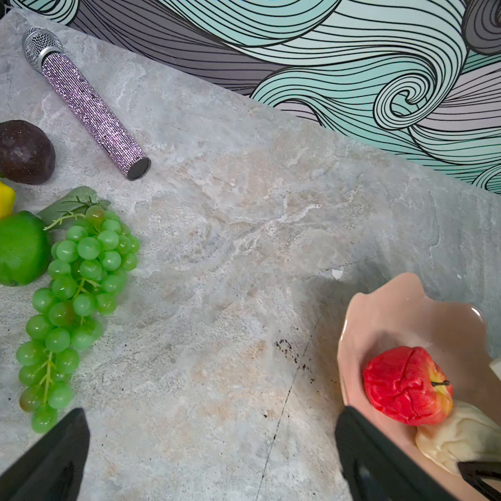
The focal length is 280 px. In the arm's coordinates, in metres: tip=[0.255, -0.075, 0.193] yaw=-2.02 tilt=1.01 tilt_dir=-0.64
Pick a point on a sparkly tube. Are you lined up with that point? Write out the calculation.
Sparkly tube: at (74, 89)
Going straight down, the gripper lands at: (150, 426)
Error right in the picture ≈ -0.131 m
Error up in the picture ≈ 0.346 m
Picture right, in the arm's axes = (cos(yaw), sin(yaw)) = (cos(-2.02), sin(-2.02)) = (-0.434, -0.901)
Picture up, in the arm's axes = (-sin(yaw), cos(yaw)) = (0.901, -0.434)
Move = error right * picture right + error up * picture up = -0.131 * (-0.434, -0.901) + 0.346 * (0.901, -0.434) = (0.369, -0.032) m
Goal = tip + move = (0.255, -0.075) + (0.369, -0.032) = (0.624, -0.107) m
Length of the move = sqrt(0.369^2 + (-0.032)^2) = 0.370 m
Lined up (within 0.02 m)? 0.370 >= 0.02, so no
